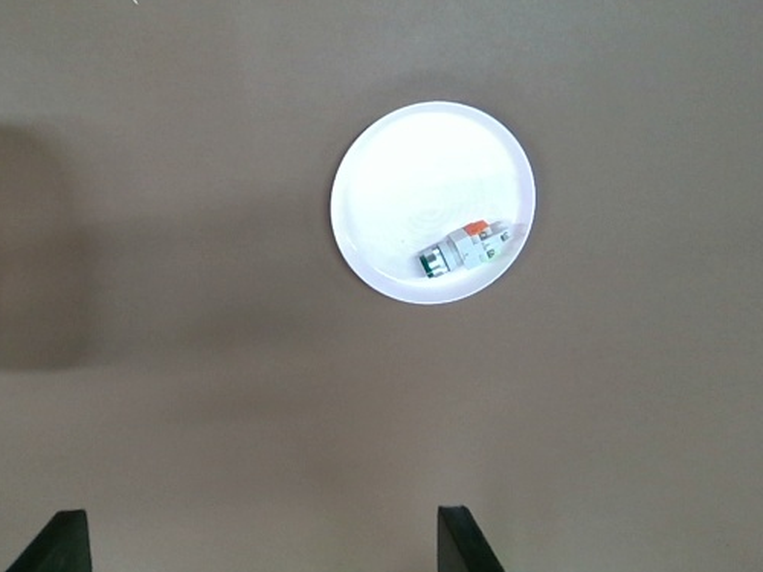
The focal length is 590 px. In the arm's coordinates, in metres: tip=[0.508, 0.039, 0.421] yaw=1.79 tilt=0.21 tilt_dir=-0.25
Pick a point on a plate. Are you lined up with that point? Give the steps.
Plate: at (437, 168)
Where the gripper would land: (328, 236)
Gap right in the image: about 0.099 m
Gap up in the image: about 0.065 m
Image right, in the arm's axes = (cos(yaw), sin(yaw)) = (cos(1.79), sin(1.79)) = (-0.217, 0.976)
Image up, in the arm's axes = (-sin(yaw), cos(yaw)) = (-0.976, -0.217)
Move = gap right * image right + gap up * image up = 0.099 * (-0.217, 0.976) + 0.065 * (-0.976, -0.217) = (-0.085, 0.083) m
Target = tip + move = (0.508, 0.039) + (-0.085, 0.083) = (0.423, 0.122) m
Distance to move = sqrt((-0.085)^2 + 0.083^2) = 0.119 m
Lined up (within 0.02 m)? 0.119 >= 0.02, so no
